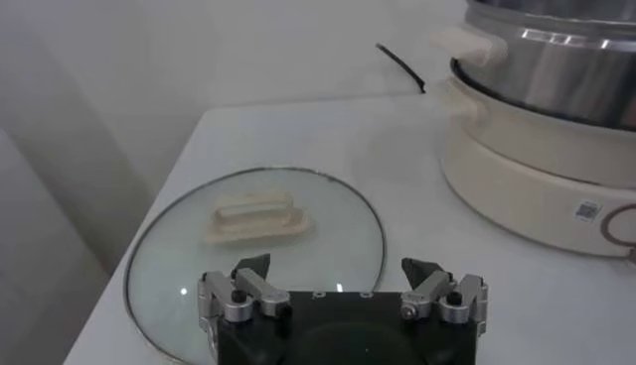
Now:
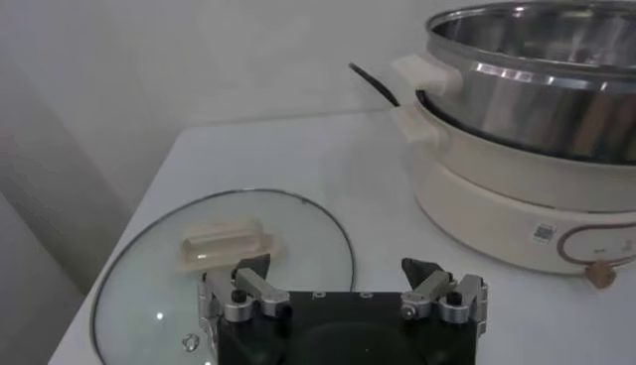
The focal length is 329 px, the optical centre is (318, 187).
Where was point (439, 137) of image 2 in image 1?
[477, 110]
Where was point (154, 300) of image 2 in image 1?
[185, 270]
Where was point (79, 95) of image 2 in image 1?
[108, 75]
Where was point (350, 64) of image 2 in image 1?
[377, 44]
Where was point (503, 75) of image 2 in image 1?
[551, 41]
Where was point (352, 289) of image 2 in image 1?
[382, 264]
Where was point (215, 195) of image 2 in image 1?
[242, 173]
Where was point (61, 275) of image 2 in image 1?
[89, 251]
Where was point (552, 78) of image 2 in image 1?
[607, 41]
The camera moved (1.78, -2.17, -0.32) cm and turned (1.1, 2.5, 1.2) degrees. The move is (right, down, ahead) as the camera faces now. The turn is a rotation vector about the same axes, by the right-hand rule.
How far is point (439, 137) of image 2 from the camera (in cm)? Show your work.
Match in image 1: (477, 110)
Lens distortion: small
Corrected for the turn = (477, 110) rotated by (-1.1, -2.5, -1.2) degrees = (457, 115)
Disparity in y = 115 − 137 = -22 px
Pixels from centre = 115 − 187 = -72 px
Depth = (focal length × move down − pixels from centre × move ahead) / disparity = (329 × (-2.17) − (-72) × (-0.32)) / (-22) = (-713.93 − 23.04) / (-22) = -736.97 / (-22) = 33.5 cm
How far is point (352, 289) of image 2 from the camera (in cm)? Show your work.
Match in image 1: (382, 264)
Lens distortion: small
Corrected for the turn = (382, 264) rotated by (-1.1, -2.5, -1.2) degrees = (369, 269)
Disparity in y = 269 − 289 = -20 px
Pixels from centre = 269 − 187 = 82 px
Depth = (focal length × move down − pixels from centre × move ahead) / disparity = (329 × (-2.17) − 82 × (-0.32)) / (-20) = (-713.93 − (-26.24)) / (-20) = -687.69 / (-20) = 34.4 cm
